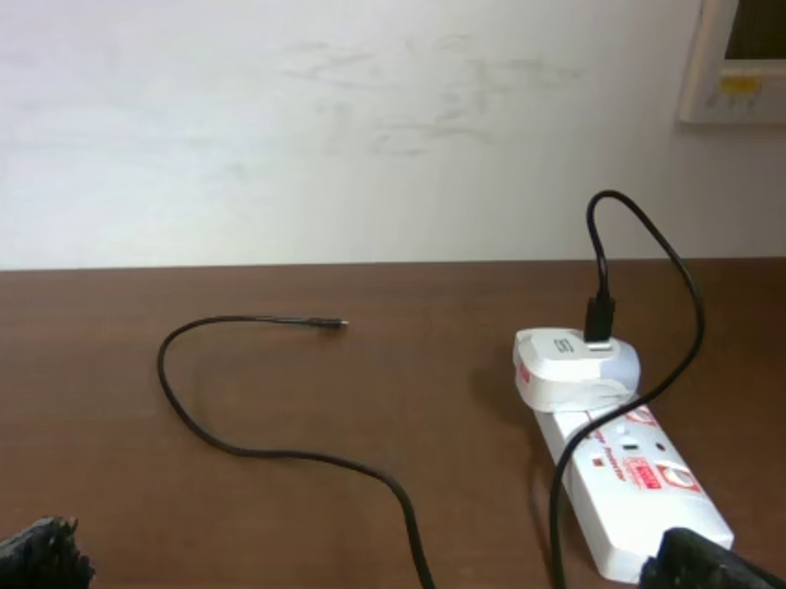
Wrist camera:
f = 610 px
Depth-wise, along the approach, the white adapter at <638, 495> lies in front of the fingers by 17 cm.
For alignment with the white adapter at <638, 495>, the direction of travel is right.
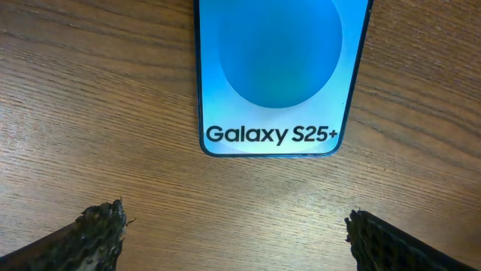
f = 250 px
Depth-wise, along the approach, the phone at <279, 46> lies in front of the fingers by 5 cm.
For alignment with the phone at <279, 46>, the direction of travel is right.
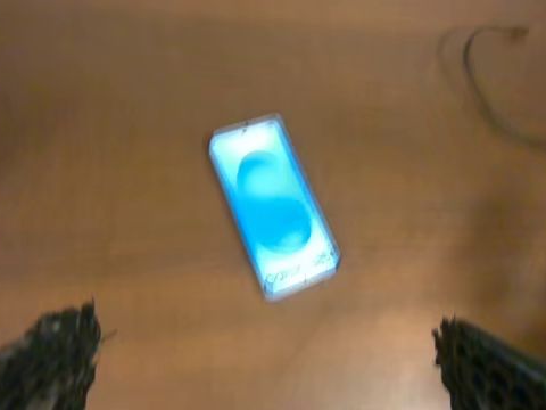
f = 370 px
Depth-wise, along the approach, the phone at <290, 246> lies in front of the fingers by 21 cm.
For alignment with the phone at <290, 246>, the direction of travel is right.
